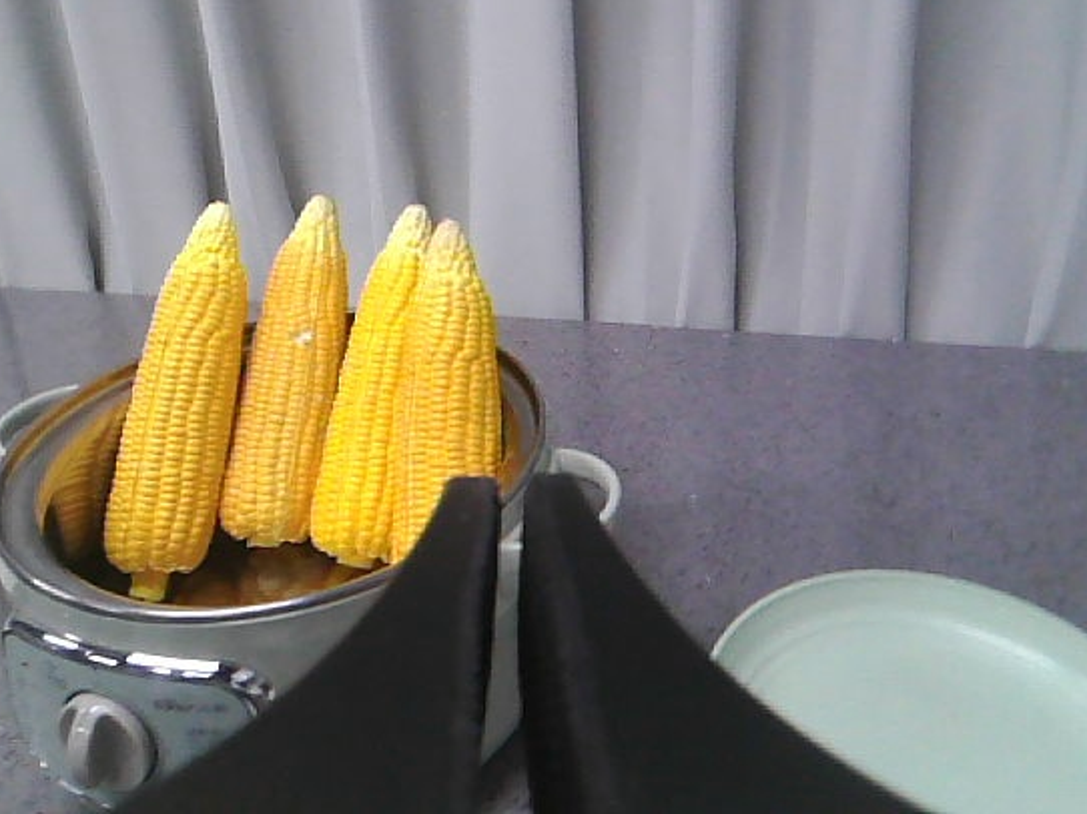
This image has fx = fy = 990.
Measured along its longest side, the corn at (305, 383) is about 18.2 cm.
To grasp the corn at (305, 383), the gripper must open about 4.5 cm.
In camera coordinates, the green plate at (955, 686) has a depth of 45.3 cm.
